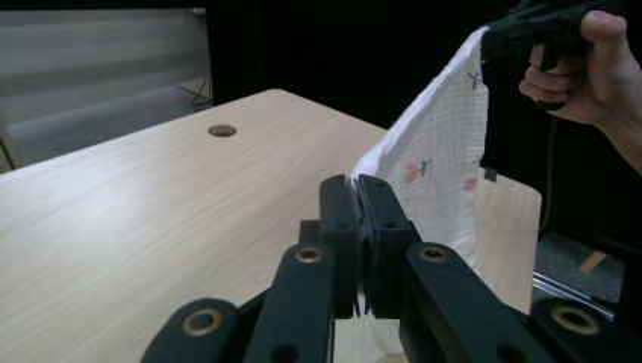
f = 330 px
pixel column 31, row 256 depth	32 centimeters
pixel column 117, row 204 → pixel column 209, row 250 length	14 centimeters
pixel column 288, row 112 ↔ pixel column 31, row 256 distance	48 centimeters
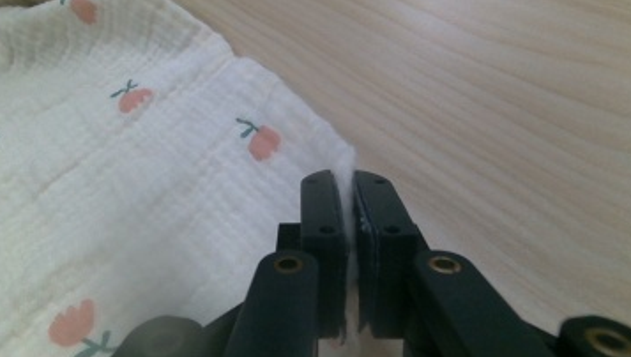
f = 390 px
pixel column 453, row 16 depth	18 centimeters
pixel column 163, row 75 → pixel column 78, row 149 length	5 centimeters
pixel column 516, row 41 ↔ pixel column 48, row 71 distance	24 centimeters
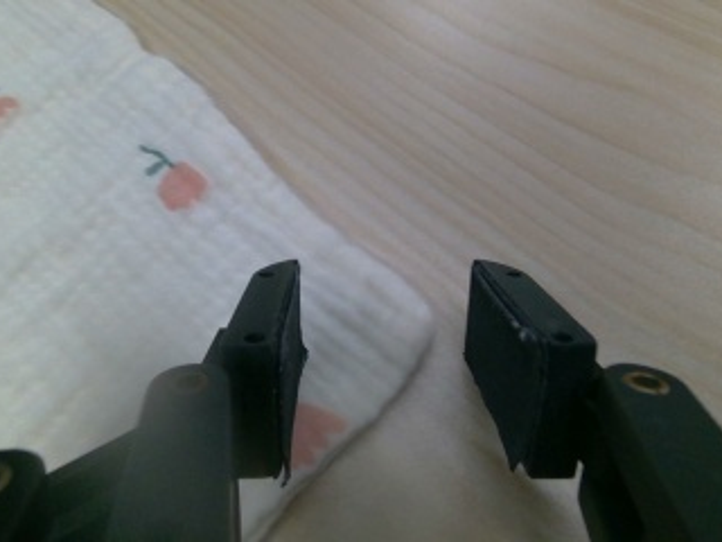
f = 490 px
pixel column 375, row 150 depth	14 centimeters
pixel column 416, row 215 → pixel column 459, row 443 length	6 centimeters
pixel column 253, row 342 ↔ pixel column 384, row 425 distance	5 centimeters
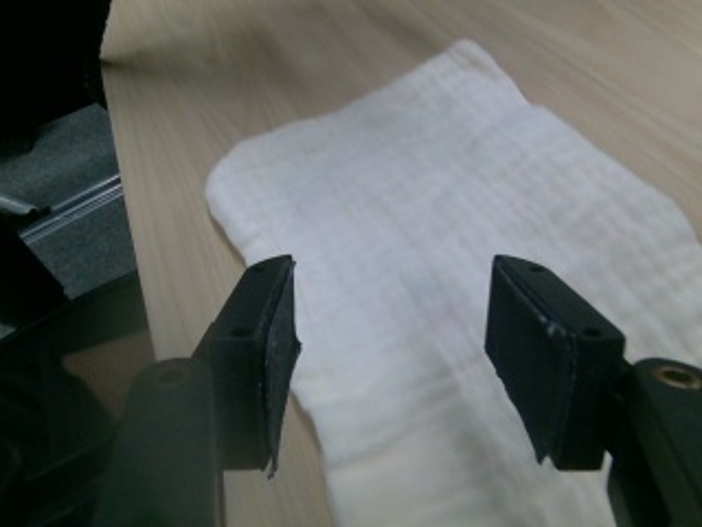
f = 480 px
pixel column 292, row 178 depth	22 centimeters
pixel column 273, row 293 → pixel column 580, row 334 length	5 centimeters
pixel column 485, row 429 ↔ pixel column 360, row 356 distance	5 centimeters
